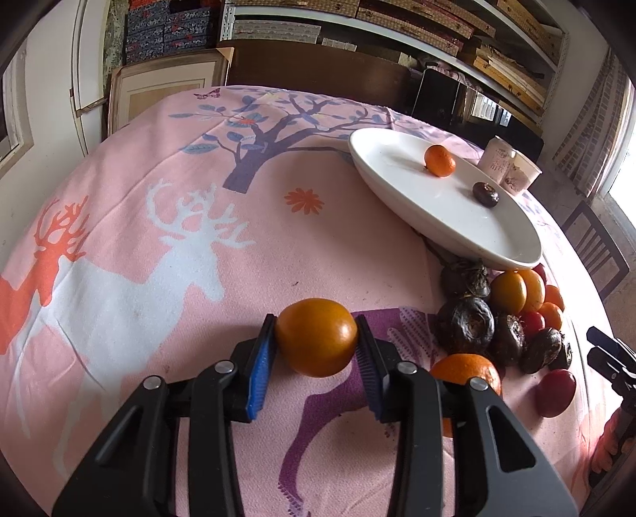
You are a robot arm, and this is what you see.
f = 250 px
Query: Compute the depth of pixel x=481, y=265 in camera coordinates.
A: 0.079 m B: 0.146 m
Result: B
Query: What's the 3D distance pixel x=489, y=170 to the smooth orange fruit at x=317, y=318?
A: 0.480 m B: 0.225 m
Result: A
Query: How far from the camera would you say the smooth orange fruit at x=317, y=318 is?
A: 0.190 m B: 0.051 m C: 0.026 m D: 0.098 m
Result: D
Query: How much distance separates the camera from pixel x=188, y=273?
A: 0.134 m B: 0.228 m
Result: A
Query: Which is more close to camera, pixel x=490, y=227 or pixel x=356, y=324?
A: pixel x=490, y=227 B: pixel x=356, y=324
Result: B
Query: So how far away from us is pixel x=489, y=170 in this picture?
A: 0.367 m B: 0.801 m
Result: A
